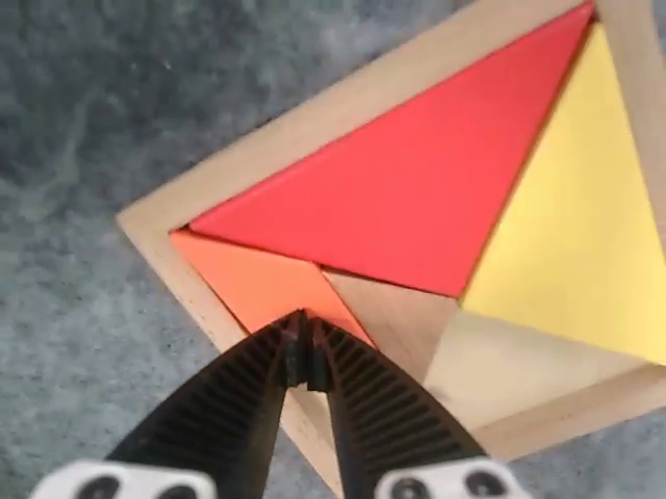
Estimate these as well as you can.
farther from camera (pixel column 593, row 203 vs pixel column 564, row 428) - pixel column 564, row 428
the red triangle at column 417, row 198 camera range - 0.116 m
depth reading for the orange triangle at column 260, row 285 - 0.124 m
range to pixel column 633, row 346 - 0.131 m
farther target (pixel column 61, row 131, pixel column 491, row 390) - pixel column 491, row 390
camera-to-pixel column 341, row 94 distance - 0.103 m
